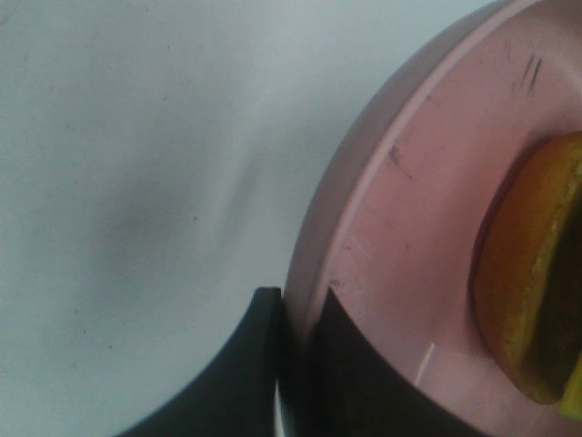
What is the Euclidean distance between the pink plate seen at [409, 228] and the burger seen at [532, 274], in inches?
It's about 1.7 inches.

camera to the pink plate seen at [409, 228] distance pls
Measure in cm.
Estimated at 13.8 centimeters.

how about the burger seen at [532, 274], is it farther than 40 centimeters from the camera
no

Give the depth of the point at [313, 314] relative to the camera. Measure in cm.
The depth is 9.8 centimeters.

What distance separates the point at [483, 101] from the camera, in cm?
Close to 13.7 centimeters.

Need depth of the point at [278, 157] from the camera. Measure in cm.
Close to 26.2 centimeters.

